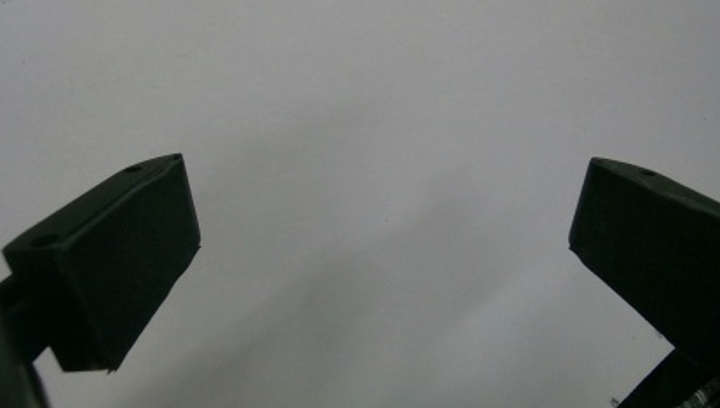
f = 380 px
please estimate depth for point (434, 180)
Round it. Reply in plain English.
Relative to the camera, point (434, 180) sits at a depth of 17 centimetres.
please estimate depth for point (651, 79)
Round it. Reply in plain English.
Relative to the camera, point (651, 79) sits at a depth of 20 centimetres.
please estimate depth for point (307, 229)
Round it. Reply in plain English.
Relative to the camera, point (307, 229) sits at a depth of 15 centimetres.
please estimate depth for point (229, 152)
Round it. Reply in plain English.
Relative to the camera, point (229, 152) sits at a depth of 17 centimetres.
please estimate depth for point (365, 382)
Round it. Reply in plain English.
Relative to the camera, point (365, 382) sits at a depth of 13 centimetres.
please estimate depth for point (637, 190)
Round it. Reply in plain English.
Relative to the camera, point (637, 190) sits at a depth of 7 centimetres.
